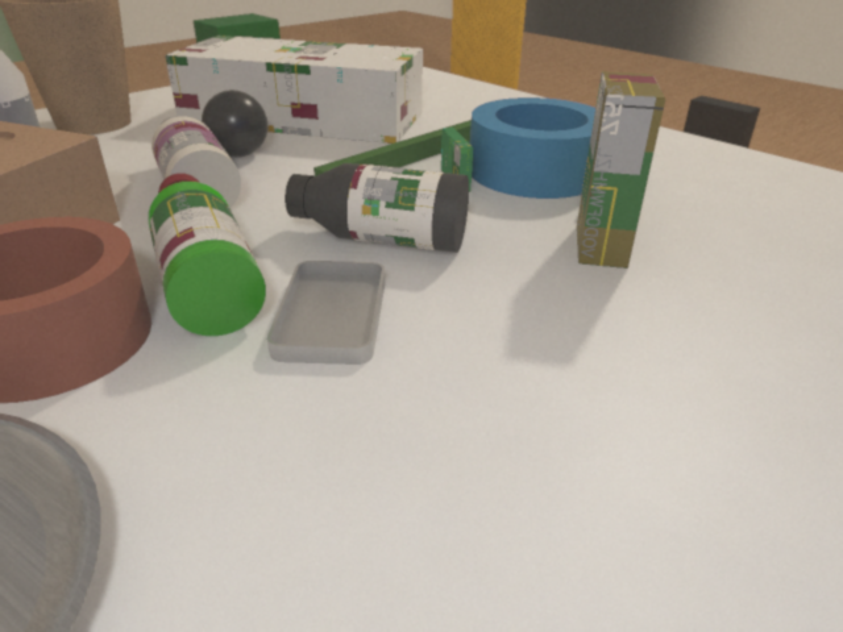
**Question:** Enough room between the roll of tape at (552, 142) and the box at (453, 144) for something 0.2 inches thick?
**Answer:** yes

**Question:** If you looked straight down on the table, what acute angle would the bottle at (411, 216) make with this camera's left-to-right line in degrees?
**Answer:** 14°

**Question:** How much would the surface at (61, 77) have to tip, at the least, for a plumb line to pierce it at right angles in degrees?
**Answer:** 82°

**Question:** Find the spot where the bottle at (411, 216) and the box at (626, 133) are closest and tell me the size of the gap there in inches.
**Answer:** 3.0 inches

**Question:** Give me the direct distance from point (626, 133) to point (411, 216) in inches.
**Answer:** 5.3 inches

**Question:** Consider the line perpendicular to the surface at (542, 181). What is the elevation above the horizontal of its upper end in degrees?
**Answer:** 0°

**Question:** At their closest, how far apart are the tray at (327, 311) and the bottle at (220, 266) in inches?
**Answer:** 0.3 inches

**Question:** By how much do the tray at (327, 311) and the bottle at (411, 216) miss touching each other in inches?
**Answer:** 1.1 inches

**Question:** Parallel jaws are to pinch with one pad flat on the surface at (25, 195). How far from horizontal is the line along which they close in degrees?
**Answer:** 0°

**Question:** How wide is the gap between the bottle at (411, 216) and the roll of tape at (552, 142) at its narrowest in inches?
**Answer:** 3.1 inches

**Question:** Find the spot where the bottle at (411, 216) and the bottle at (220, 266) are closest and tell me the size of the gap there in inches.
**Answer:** 1.4 inches

